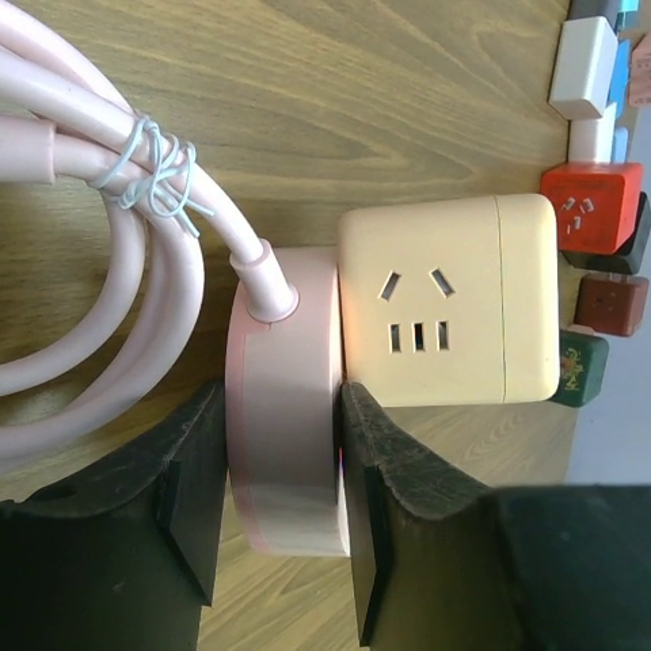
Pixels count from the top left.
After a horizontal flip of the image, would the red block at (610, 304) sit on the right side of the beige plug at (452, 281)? No.
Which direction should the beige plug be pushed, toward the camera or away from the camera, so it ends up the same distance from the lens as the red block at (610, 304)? Away from the camera.
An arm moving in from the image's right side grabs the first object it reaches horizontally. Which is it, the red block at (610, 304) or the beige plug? The red block.
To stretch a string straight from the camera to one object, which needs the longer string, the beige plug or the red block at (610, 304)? The red block.
